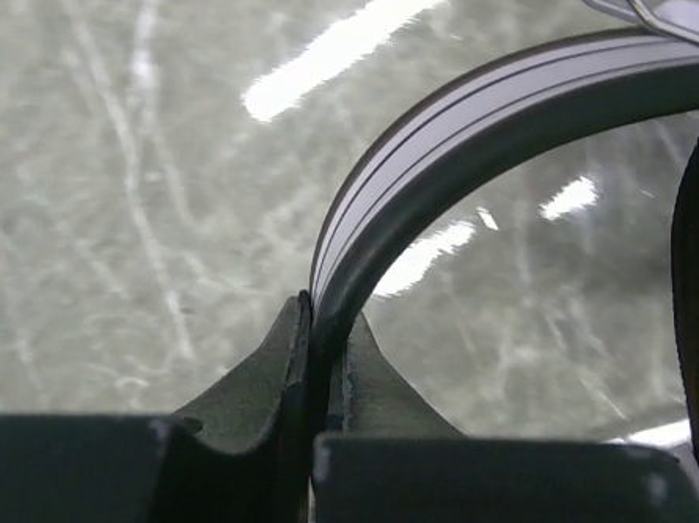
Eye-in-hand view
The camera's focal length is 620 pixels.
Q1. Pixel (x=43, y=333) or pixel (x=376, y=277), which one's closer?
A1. pixel (x=376, y=277)

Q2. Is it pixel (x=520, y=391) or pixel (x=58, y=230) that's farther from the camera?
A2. pixel (x=58, y=230)

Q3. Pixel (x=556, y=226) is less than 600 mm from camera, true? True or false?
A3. true

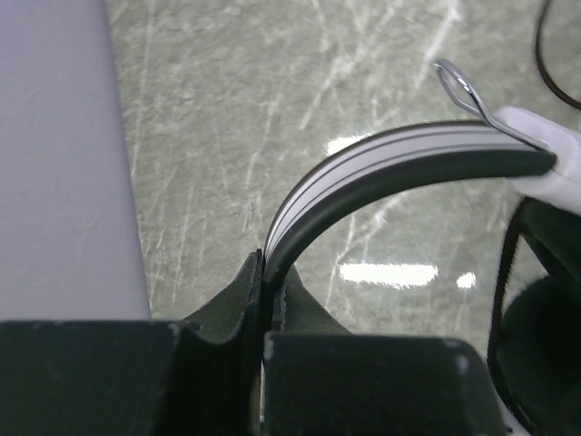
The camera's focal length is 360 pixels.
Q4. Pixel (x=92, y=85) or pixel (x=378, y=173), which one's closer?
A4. pixel (x=378, y=173)

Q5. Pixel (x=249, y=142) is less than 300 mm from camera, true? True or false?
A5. false

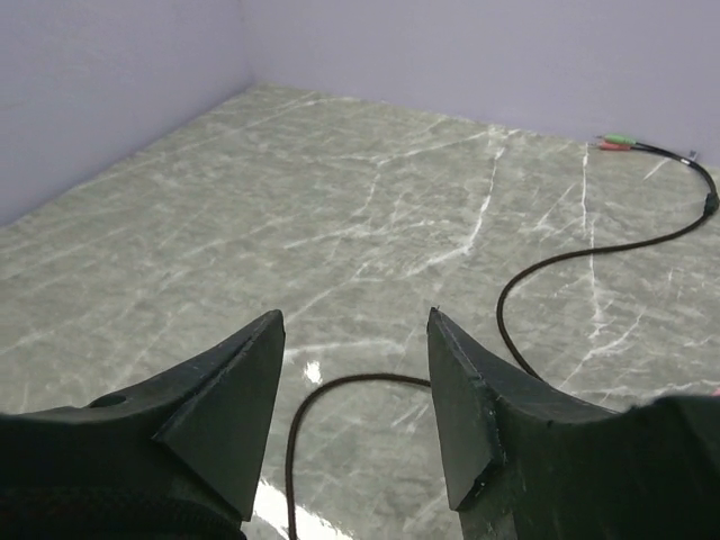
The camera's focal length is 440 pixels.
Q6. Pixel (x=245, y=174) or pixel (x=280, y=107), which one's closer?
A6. pixel (x=245, y=174)

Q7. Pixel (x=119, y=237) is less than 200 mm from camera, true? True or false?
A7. false

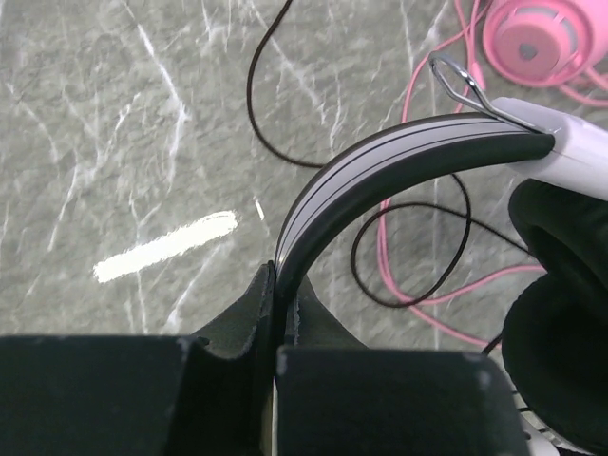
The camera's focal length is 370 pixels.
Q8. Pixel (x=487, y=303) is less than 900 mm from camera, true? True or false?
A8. true

